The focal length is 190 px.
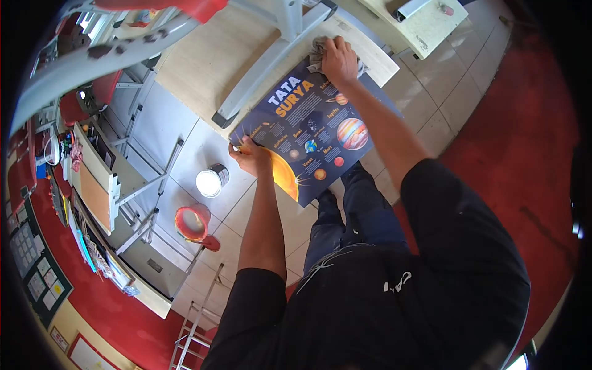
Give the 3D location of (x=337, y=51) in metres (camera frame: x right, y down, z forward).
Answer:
(0.096, -0.315, 0.342)

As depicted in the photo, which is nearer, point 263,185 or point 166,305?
point 263,185

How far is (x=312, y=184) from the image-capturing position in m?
0.538

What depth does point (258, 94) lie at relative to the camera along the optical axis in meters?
0.457

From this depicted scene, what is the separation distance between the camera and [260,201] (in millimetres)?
424

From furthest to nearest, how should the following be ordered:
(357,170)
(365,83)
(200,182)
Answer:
(200,182), (357,170), (365,83)

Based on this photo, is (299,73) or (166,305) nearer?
(299,73)

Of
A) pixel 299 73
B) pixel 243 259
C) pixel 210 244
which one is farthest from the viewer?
pixel 210 244

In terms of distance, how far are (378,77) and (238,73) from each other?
0.389 meters

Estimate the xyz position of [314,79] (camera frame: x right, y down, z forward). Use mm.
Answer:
(80, -477, 721)

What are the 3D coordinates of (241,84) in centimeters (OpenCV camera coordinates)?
(-13.7, -26.2, 40.5)

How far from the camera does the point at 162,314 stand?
1.002 metres

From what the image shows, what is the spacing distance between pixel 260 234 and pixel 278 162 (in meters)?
0.234

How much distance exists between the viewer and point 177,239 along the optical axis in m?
1.518

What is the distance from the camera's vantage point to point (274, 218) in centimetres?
40.8

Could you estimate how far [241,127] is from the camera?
48.6 centimetres

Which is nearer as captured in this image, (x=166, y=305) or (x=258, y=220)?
(x=258, y=220)

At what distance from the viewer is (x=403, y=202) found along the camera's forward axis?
0.854 ft

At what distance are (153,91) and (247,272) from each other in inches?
62.87

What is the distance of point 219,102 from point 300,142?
0.262m

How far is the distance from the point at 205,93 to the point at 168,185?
3.953 ft

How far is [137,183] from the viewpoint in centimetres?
99.4

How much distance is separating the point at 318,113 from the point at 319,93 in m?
0.056
